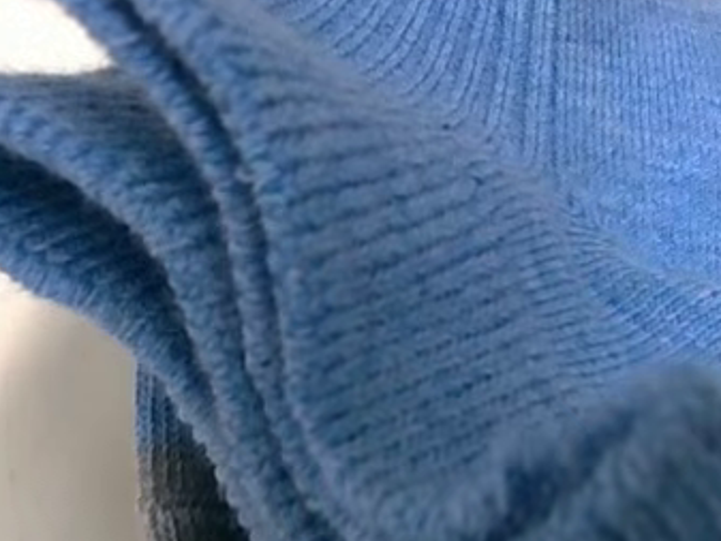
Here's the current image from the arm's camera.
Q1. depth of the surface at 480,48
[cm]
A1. 10.8 cm

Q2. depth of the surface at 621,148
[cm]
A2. 10.4 cm

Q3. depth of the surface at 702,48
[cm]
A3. 11.9 cm

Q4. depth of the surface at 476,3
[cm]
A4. 11.1 cm

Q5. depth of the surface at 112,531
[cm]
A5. 11.0 cm

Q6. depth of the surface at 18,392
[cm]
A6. 11.9 cm

